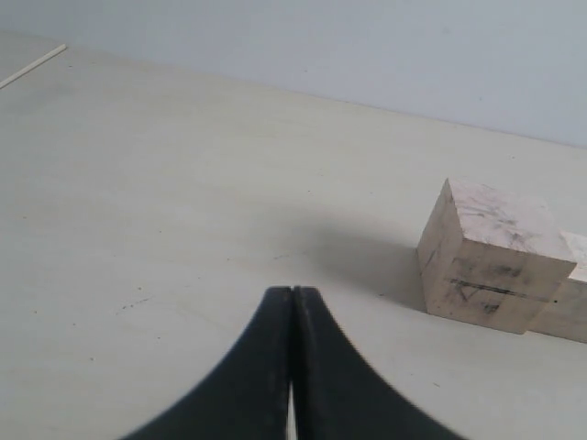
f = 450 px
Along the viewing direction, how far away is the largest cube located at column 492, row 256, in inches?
approximately 12.0 in
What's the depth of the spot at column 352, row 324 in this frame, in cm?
approximately 32.8 cm
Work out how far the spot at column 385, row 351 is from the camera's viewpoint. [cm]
approximately 31.3 cm
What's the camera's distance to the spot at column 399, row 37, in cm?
approximately 60.6 cm
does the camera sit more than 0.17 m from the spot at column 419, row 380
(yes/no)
yes
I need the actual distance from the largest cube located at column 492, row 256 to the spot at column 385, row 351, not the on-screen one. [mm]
approximately 97 mm
